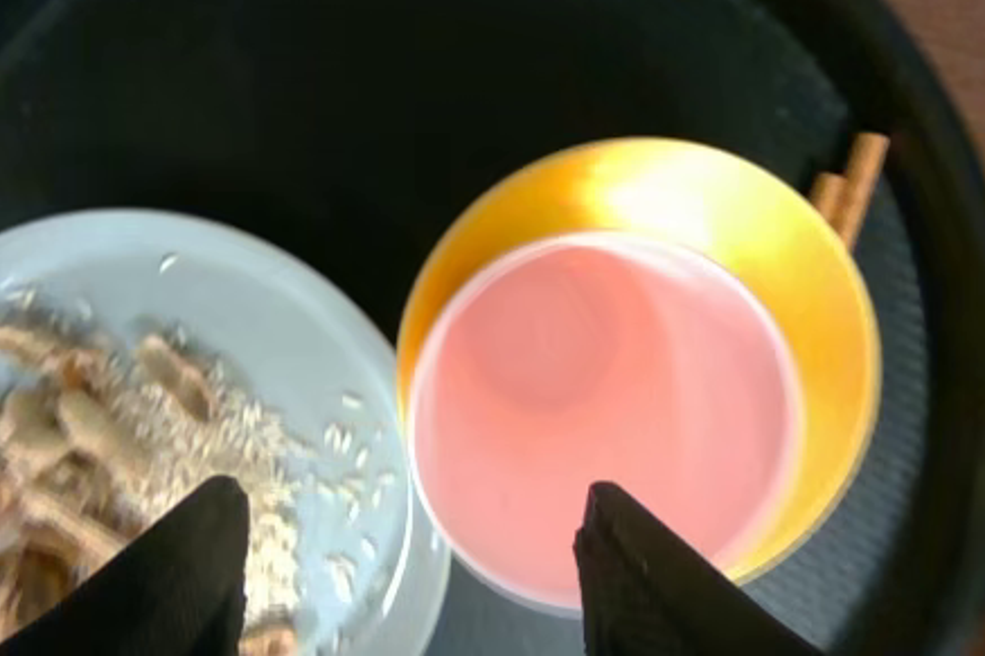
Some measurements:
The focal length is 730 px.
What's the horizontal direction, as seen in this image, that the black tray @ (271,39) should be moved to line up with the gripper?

right

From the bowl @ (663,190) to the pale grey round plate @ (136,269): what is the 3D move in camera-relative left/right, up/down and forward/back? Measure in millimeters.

147 left; 21 down; 47 forward

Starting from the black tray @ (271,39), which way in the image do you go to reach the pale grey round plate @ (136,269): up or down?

down

